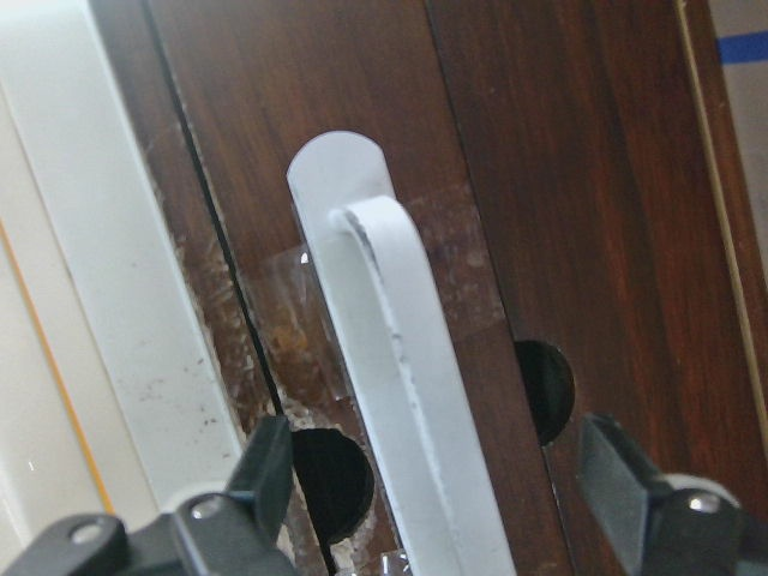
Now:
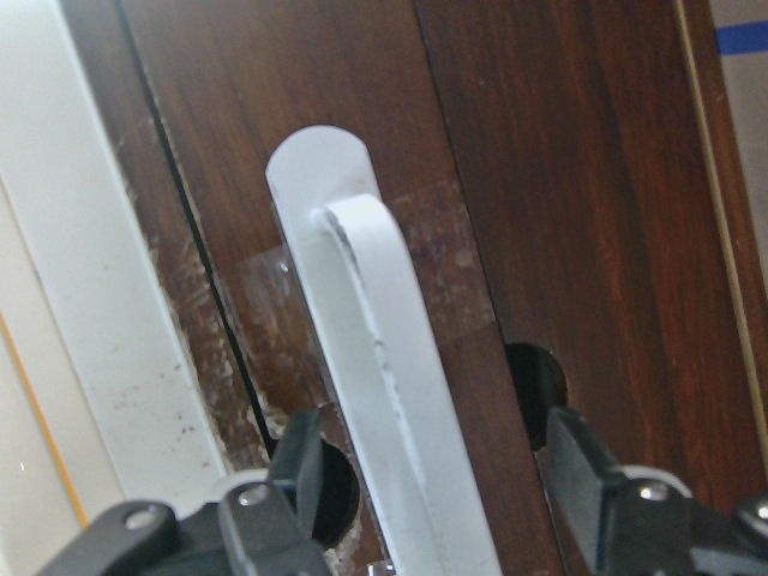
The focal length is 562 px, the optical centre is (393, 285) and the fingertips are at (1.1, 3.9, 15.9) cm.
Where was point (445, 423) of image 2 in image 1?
[459, 414]
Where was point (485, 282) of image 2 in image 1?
[495, 281]
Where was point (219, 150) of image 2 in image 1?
[242, 154]
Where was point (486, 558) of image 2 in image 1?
[498, 545]
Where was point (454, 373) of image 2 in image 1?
[466, 369]
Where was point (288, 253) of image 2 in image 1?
[308, 252]
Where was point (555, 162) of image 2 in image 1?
[562, 166]
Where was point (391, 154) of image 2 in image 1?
[406, 158]
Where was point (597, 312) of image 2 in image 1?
[602, 311]
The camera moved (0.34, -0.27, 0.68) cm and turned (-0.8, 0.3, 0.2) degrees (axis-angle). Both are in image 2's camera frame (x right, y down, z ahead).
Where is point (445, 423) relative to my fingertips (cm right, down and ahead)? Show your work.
Same point in image 1: (459, 414)
Lens distortion: small
Corrected for the turn = (459, 414) rotated by (0.8, -0.3, -0.2) degrees = (456, 405)
Parallax in y = 405 - 423 = -18 px
Pixels from centre = 405 - 285 = 120 px
Depth = (focal length · move down - pixels from centre · move ahead) / parallax = (562 · (-0.27) - 120 · 0.68) / (-18) = (-151.74 - 81.6) / (-18) = -233.34 / (-18) = 13.0 cm
Right of the camera = (x - centre x) · depth / focal length = (445 - 393) · 13.0 / 562 = 1.2 cm
Down from the camera = (y - centre y) · depth / focal length = (423 - 285) · 13.0 / 562 = 3.2 cm
Offset = (right, down, depth) - fingertips = (1.2, 3.2, 13.0) - (1.1, 3.9, 15.9) = (0.1, -0.7, -2.9) cm
Between the fingers? maybe
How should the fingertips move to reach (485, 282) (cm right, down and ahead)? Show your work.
Same point in image 1: (495, 281)
Lens distortion: small
Corrected for the turn = (495, 281) rotated by (0.8, -0.3, -0.2) degrees = (492, 273)
Parallax in y = 273 - 282 = -9 px, too small to triangulate
Estimated depth ≈ 17.9 cm
Right of the camera = (x - centre x) · depth / focal length = (485 - 393) · 17.9 / 562 = 2.9 cm
Down from the camera = (y - centre y) · depth / focal length = (282 - 285) · 17.9 / 562 = -0.1 cm
Offset = (right, down, depth) - fingertips = (2.9, -0.1, 17.9) - (1.1, 3.9, 15.9) = (1.8, -4.0, 2.0) cm
Between the fingers? no
